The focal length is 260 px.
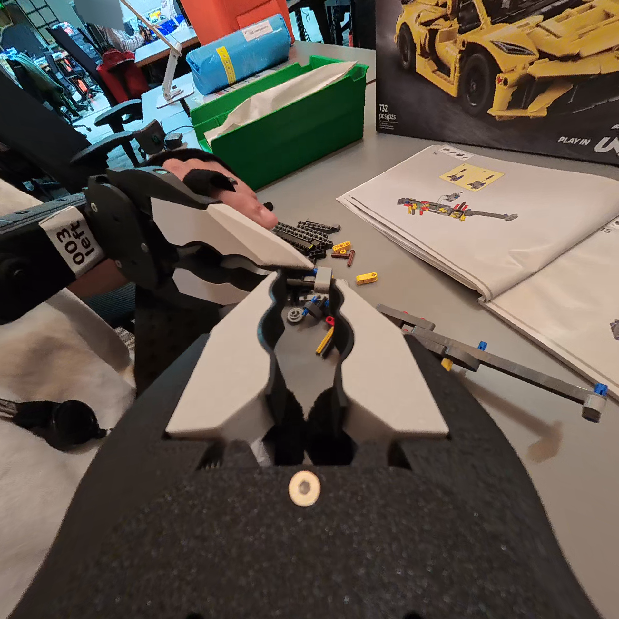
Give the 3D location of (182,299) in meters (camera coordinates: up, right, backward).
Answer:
(0.008, -0.093, -0.191)

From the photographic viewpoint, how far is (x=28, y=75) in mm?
2732

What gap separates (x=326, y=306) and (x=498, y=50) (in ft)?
1.225

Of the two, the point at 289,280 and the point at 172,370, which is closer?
the point at 172,370

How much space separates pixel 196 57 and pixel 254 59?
7.86 inches

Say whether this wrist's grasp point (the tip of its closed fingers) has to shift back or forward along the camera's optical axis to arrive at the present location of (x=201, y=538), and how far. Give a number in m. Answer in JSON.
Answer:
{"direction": "back", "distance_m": 0.109}

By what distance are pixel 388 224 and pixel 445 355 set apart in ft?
0.635

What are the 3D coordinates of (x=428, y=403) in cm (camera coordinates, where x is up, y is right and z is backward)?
(-2.5, 3.2, -7.0)

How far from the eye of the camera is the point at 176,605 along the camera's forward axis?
1.46 inches

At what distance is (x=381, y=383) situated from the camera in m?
0.076

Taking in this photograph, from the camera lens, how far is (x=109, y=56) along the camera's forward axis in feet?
7.257

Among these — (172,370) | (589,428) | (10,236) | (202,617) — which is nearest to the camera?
(202,617)

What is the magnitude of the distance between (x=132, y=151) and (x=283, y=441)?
60.27 inches

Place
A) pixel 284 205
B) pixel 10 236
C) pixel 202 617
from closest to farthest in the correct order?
1. pixel 202 617
2. pixel 10 236
3. pixel 284 205

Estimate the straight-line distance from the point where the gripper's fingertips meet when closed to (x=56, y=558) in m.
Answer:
0.130

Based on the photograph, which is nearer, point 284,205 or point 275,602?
point 275,602

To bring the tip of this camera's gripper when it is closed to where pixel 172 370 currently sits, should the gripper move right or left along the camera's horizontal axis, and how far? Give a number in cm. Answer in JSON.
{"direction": "left", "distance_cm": 4.1}

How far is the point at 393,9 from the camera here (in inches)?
14.08

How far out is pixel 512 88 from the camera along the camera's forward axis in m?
0.324

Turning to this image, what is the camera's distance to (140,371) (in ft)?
0.896

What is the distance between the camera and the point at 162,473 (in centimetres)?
5.6

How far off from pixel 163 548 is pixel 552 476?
0.231 metres

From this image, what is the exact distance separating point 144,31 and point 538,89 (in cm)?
436.1

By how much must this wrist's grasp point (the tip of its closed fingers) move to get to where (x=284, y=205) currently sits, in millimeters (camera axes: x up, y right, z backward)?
(155, -40, -275)

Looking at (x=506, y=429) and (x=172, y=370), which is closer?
(x=172, y=370)

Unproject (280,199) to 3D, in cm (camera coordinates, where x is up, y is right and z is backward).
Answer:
(18.8, -5.0, -44.2)

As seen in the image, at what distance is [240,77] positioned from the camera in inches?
37.72
